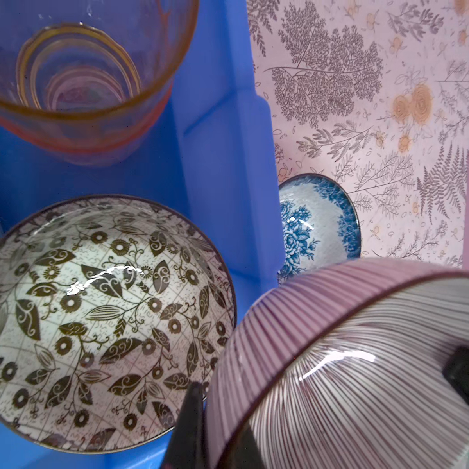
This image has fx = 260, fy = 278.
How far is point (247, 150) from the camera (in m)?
0.14
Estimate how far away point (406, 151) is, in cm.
33.4
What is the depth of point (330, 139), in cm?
28.4
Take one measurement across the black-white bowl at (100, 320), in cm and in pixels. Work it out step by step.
Actual size ≈ 11.6 cm
Edge pixels: (10, 427), (182, 216)
Apparent size = √((182 - 10)² + (427 - 216)²) = 272 px
